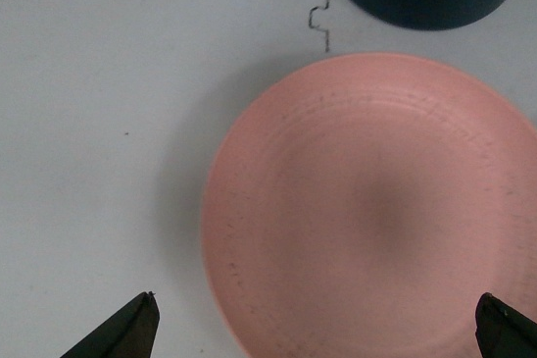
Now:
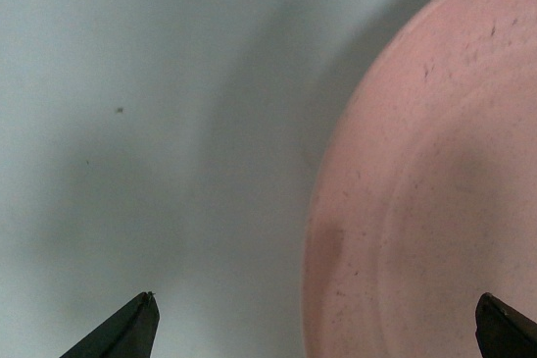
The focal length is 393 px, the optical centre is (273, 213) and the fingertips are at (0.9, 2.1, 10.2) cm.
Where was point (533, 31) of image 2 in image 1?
[345, 99]
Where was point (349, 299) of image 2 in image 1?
[236, 231]
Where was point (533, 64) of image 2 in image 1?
[347, 115]
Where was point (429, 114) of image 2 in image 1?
[287, 139]
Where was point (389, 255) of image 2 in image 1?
[262, 210]
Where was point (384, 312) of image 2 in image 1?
[257, 241]
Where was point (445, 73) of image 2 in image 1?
[296, 118]
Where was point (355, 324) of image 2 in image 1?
[238, 244]
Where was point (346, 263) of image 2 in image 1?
[235, 212]
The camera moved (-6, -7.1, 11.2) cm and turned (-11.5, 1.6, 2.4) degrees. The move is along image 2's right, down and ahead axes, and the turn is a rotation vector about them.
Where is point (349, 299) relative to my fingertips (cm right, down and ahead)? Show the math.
Match in image 1: (236, 231)
Lens distortion: small
Corrected for the turn = (236, 231) rotated by (11.5, -1.6, -2.4) degrees = (224, 153)
Disparity in y = 153 − 299 = -146 px
Pixels from centre = 153 − 213 = -60 px
Depth = (focal length × move down − pixels from centre × move ahead) / disparity = (393 × (-7.1) − (-60) × 11.2) / (-146) = (-2790.3 − (-672)) / (-146) = -2118.3 / (-146) = 14.5 cm
Right of the camera = (x − centre x) × depth / focal length = (349 − 273) × 14.5 / 393 = 2.8 cm
Down from the camera = (y − centre y) × depth / focal length = (299 − 213) × 14.5 / 393 = 3.2 cm
Offset = (right, down, depth) − fingertips = (2.8, 3.2, 14.5) − (0.9, 2.1, 10.2) = (1.9, 1.1, 4.3) cm
Would closing now pinch that exact spot? no
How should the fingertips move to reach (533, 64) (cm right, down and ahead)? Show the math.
Match in image 1: (347, 115)
Lens distortion: small
Corrected for the turn = (347, 115) rotated by (11.5, -1.6, -2.4) degrees = (335, 23)
Disparity in x = 335 − 533 = -198 px
Pixels from centre = 335 − 273 = 62 px
Depth = (focal length × move right − pixels from centre × move ahead) / disparity = (393 × (-6) − 62 × 11.2) / (-198) = (-2358 − 694.4) / (-198) = -3052.4 / (-198) = 15.4 cm
Right of the camera ≈ 10.4 cm
Down from the camera ≈ -5.9 cm
Offset = (right, down, depth) − fingertips = (10.4, -5.9, 15.4) − (0.9, 2.1, 10.2) = (9.5, -8.0, 5.2) cm
Would closing now pinch that exact spot? no
